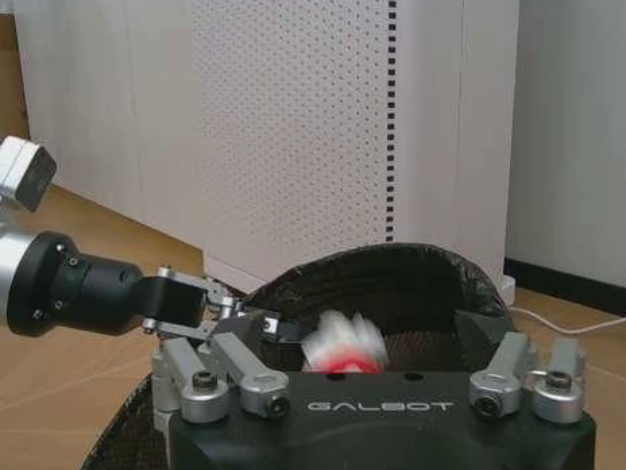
**Question:** Tell me the distance from the viewpoint to point (29, 87). I need it in centimetres. No need to be exact. Leave out the unit.
**Answer:** 226

**Question:** point (24, 12) or point (385, 191) nearer to camera
**Answer:** point (385, 191)

**Question:** Using depth, how far is point (402, 222) from point (596, 288), in centimetres? No need to be exact. Leave out the unit.
**Answer:** 57

**Question:** Work out how far point (402, 222) is from the camera's viewpoint. I need it in centimetres. No need to be exact. Leave out the unit.
**Answer:** 71

**Question:** What is the distance between the camera and point (359, 284), in centimetres? No need to be exact. Leave out the unit.
**Answer:** 35

**Question:** Tell me if point (596, 288) is beyond 200 cm from the camera. Write 1 for yes and 0 for no.
**Answer:** 0

**Question:** If I'm looking through this camera, how far away is point (250, 46), in centimetres? No need to be exact. Leave out the unit.
**Answer:** 88

